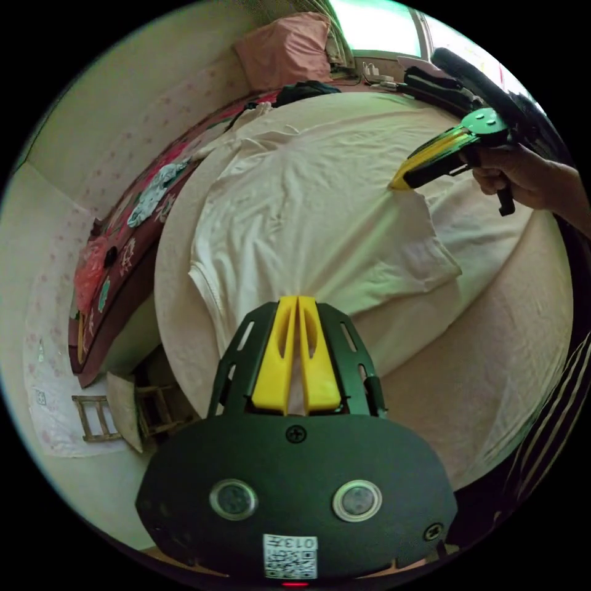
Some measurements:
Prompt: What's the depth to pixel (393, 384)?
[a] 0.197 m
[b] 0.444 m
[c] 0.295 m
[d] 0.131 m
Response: [d] 0.131 m

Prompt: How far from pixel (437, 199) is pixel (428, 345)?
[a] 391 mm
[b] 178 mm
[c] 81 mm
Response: [b] 178 mm

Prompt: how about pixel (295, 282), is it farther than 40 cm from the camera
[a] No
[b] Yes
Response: [a] No

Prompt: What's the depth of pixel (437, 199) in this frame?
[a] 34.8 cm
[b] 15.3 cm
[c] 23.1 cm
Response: [b] 15.3 cm

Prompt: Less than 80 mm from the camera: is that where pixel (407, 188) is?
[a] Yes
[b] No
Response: [b] No

